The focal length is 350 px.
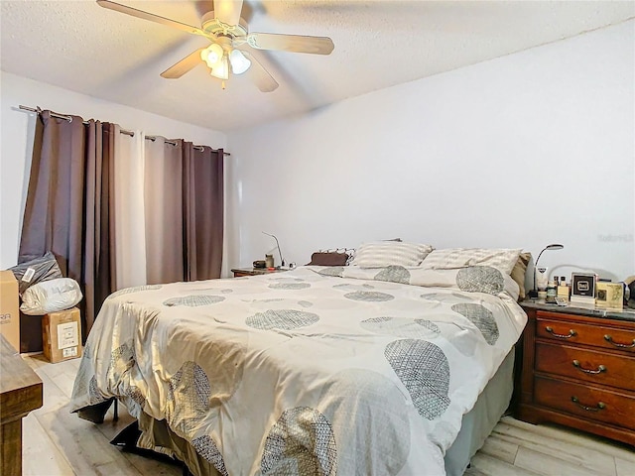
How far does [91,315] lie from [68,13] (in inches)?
93.5

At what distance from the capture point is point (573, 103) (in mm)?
2322

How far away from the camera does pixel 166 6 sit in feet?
6.76

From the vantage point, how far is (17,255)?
9.72 feet

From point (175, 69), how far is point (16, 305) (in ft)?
6.90

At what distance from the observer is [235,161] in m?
4.56

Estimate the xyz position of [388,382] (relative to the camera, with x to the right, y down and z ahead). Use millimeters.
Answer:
(186, 379, 928)

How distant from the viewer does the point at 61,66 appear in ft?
9.21

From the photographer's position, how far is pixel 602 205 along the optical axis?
2211mm

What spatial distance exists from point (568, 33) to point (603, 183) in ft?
3.30

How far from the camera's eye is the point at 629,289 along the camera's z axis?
6.59 ft

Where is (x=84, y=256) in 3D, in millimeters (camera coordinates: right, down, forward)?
(-2106, 166, 3199)

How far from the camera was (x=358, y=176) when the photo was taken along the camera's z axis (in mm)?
3391

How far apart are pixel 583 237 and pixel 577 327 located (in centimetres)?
71

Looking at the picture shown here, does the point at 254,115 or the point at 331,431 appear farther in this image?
the point at 254,115

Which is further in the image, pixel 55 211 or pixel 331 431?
pixel 55 211

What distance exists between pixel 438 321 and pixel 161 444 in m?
1.30

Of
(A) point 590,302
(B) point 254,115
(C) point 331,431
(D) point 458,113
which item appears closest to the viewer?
(C) point 331,431

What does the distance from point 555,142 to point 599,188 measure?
0.41 metres

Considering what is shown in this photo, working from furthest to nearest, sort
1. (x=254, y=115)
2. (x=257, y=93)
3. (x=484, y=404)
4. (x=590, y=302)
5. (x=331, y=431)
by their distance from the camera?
1. (x=254, y=115)
2. (x=257, y=93)
3. (x=590, y=302)
4. (x=484, y=404)
5. (x=331, y=431)

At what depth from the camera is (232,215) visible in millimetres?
4602

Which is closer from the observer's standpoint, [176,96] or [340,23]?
[340,23]

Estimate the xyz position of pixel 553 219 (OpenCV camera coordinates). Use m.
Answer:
(1.59, -0.12, 2.39)
